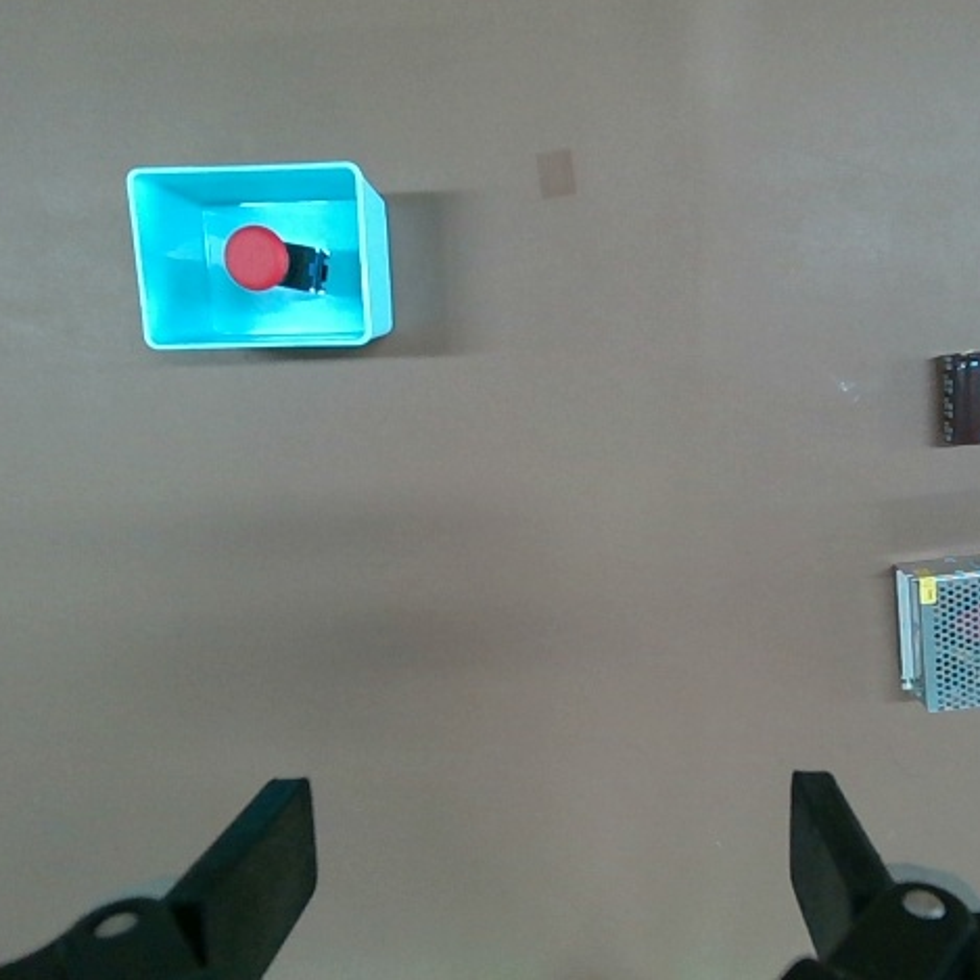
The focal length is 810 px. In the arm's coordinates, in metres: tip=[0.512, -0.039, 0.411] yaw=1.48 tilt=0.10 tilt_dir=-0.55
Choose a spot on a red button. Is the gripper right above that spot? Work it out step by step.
Red button: pixel (255, 253)
Going straight down, the gripper lands at: (621, 467)
Gap right in the picture ≈ -0.215 m
Gap up in the picture ≈ 0.145 m
Picture right, in the arm's axes = (cos(yaw), sin(yaw)) = (cos(1.48), sin(1.48)) = (0.091, 0.996)
Picture up, in the arm's axes = (-sin(yaw), cos(yaw)) = (-0.996, 0.091)
Move = gap right · picture right + gap up · picture up = -0.215 · (0.091, 0.996) + 0.145 · (-0.996, 0.091) = (-0.164, -0.201) m
Target = tip + move = (0.512, -0.039) + (-0.164, -0.201) = (0.348, -0.240) m
Distance to move = √((-0.164)² + (-0.201)²) = 0.259 m
Lined up (within 0.02 m)? 0.259 ≥ 0.02, so no
